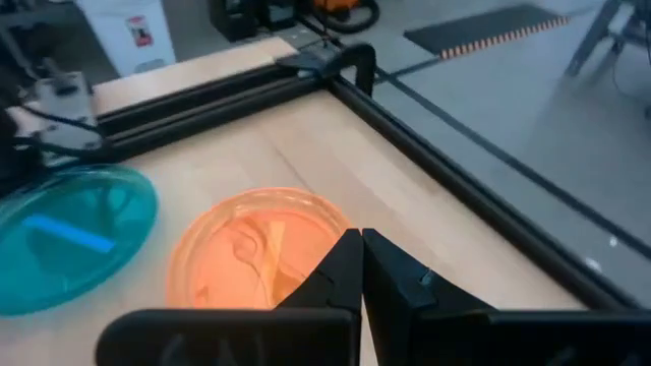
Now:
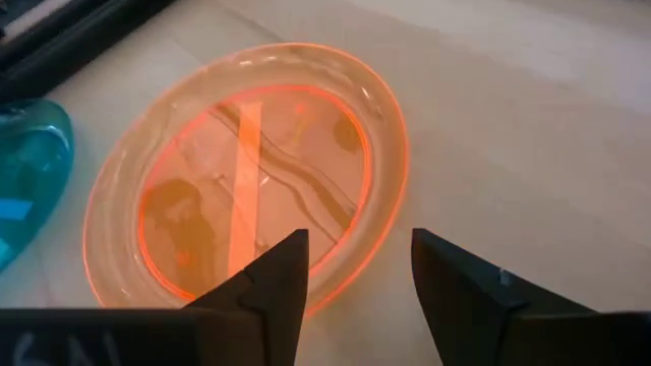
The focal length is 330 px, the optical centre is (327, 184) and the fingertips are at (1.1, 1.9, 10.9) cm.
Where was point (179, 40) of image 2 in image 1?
[235, 151]
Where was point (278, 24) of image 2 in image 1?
[303, 170]
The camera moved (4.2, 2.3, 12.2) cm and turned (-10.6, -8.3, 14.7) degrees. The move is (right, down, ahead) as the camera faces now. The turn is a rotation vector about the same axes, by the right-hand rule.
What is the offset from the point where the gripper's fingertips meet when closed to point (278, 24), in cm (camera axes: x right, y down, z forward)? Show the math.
In image 1: (303, 170)
Lens distortion: small
With the camera's turn undone = (303, 170) rotated by (10.6, 8.3, -14.7) degrees = (340, 109)
Disparity in y = 109 − 24 = 85 px
Pixels from centre = 109 − 184 = -75 px
Depth = (focal length × move down − pixels from centre × move ahead) / disparity = (330 × 2.3 − (-75) × 12.2) / 85 = (759 − (-915)) / 85 = 1674 / 85 = 19.7 cm
Right of the camera = (x − centre x) × depth / focal length = (278 − 327) × 19.7 / 330 = -2.9 cm
Down from the camera = (y − centre y) × depth / focal length = (24 − 184) × 19.7 / 330 = -9.6 cm
Offset = (right, down, depth) − fingertips = (-2.9, -9.6, 19.7) − (1.1, 1.9, 10.9) = (-4.0, -11.5, 8.8) cm
Is that point where the fingertips would close? no
